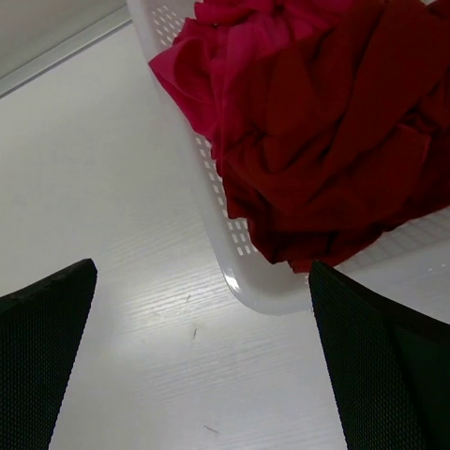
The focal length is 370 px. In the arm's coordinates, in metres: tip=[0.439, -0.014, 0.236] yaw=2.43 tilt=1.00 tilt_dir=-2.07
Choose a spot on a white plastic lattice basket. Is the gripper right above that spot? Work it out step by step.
White plastic lattice basket: at (268, 288)
Spot straight below the gripper: (264, 263)
Gap right in the picture ≈ 0.005 m
Gap up in the picture ≈ -0.017 m
Picture right, in the arm's axes = (cos(yaw), sin(yaw)) = (cos(2.43), sin(2.43)) = (-0.757, 0.653)
Picture up, in the arm's axes = (-sin(yaw), cos(yaw)) = (-0.653, -0.757)
Move = gap right × picture right + gap up × picture up = 0.005 × (-0.757, 0.653) + (-0.017) × (-0.653, -0.757) = (0.007, 0.016) m
Goal = tip + move = (0.439, -0.014) + (0.007, 0.016) = (0.446, 0.002) m
Distance to move = √(0.007² + 0.016²) = 0.017 m
Lined up (within 0.02 m)? 0.017 < 0.02, so yes
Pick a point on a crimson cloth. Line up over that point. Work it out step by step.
Crimson cloth: at (379, 122)
Spot straight below the gripper: (264, 263)
Gap right in the picture ≈ 0.082 m
Gap up in the picture ≈ 0.095 m
Picture right, in the arm's axes = (cos(yaw), sin(yaw)) = (cos(2.43), sin(2.43)) = (-0.757, 0.653)
Picture up, in the arm's axes = (-sin(yaw), cos(yaw)) = (-0.653, -0.757)
Move = gap right × picture right + gap up × picture up = 0.082 × (-0.757, 0.653) + 0.095 × (-0.653, -0.757) = (-0.124, -0.018) m
Goal = tip + move = (0.439, -0.014) + (-0.124, -0.018) = (0.315, -0.032) m
Distance to move = √((-0.124)² + (-0.018)²) = 0.125 m
Lined up before the move (within 0.02 m)? 0.125 ≥ 0.02, so no
